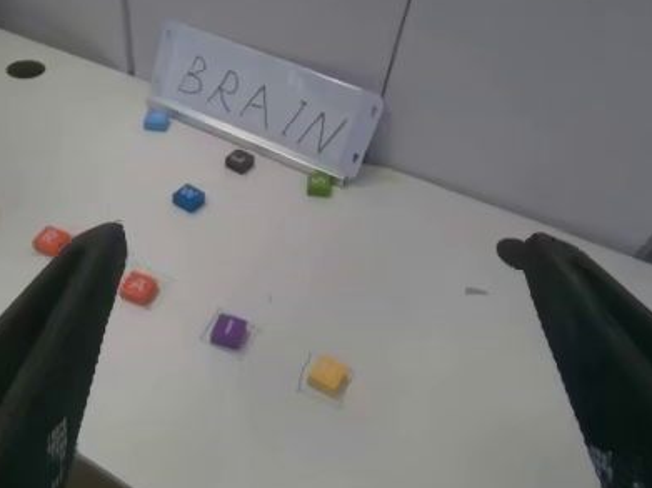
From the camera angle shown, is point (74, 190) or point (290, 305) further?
point (74, 190)

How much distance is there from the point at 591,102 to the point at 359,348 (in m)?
0.407

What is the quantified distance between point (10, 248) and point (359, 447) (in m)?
0.442

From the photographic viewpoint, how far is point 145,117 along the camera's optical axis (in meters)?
0.786

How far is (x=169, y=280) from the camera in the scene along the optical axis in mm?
600

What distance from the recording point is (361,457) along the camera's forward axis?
497mm

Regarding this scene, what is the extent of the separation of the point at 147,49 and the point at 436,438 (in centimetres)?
69.7

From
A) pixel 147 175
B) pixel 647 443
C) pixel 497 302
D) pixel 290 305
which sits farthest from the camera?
pixel 147 175

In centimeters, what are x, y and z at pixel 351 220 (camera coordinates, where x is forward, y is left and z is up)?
(72.4, -3.1, 3.0)

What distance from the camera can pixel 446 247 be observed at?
28.33 inches

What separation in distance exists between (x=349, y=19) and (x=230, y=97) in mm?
200

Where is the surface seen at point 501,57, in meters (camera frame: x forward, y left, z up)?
(0.675, -0.207, 0.222)

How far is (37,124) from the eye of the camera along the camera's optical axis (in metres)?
0.760

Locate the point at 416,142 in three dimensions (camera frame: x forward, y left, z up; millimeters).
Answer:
(782, -125, 142)

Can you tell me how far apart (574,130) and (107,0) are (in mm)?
686

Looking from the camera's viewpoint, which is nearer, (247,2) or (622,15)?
(622,15)

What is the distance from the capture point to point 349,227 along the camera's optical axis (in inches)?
28.08

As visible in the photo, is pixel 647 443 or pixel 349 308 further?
pixel 349 308

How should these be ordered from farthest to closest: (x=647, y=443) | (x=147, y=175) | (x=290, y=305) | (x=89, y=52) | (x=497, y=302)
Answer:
(x=89, y=52) > (x=147, y=175) > (x=497, y=302) > (x=290, y=305) > (x=647, y=443)

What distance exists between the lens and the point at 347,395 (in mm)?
540

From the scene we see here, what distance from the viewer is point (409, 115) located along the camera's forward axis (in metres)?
0.760

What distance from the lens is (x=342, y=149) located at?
0.758 m

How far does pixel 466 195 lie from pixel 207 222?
0.376 metres
